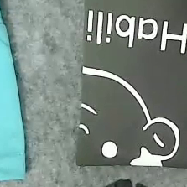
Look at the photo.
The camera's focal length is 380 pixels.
From the viewpoint of this photo, pixel (84, 0) is 26cm away.
Along the camera's viewing axis, pixel (78, 36) is 27cm out.
The camera is separated from pixel (96, 70) by 25cm.
Pixel (117, 120) is at a depth of 25cm.
From the viewpoint of this photo, pixel (64, 81) is 27cm away.
In camera coordinates, pixel (39, 148) has a depth of 27cm.
The vector from pixel (64, 81) to pixel (39, 148) has a length of 5cm.
Straight-line distance, pixel (117, 120) to pixel (68, 136): 4cm.
